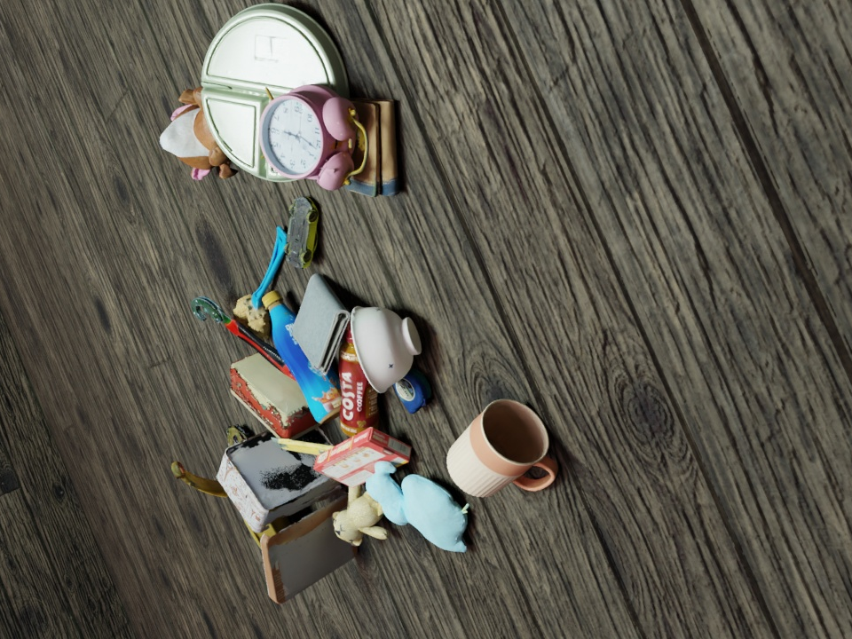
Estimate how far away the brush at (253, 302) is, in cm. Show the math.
Opposite edges: (278, 226), (258, 338)
Real size parallel to the image plane: about 18.5 cm
Size in the image = sqrt((278 - 258)^2 + (338 - 226)^2) = 114 px
Focal length: about 810 px
Distance from the camera = focal length * real size / size in the image = 810 * 18.5 / 114 = 131.4 cm
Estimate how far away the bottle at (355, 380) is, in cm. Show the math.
Opposite edges: (350, 324), (351, 436)
Real size parallel to the image plane: about 16.0 cm
Size in the image = sqrt((351 - 350)^2 + (436 - 324)^2) = 112 px
Distance from the camera = focal length * real size / size in the image = 810 * 16.0 / 112 = 115.7 cm
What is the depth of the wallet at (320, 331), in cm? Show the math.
Opposite edges: (314, 274), (323, 375)
Real size parallel to the image plane: about 14.5 cm
Size in the image = sqrt((323 - 314)^2 + (375 - 274)^2) = 101 px
Distance from the camera = focal length * real size / size in the image = 810 * 14.5 / 101 = 116.3 cm
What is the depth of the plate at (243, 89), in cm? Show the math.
Opposite edges: (315, 20), (226, 155)
Real size parallel to the image plane: about 21.3 cm
Size in the image = sqrt((315 - 226)^2 + (155 - 20)^2) = 162 px
Distance from the camera = focal length * real size / size in the image = 810 * 21.3 / 162 = 106.5 cm
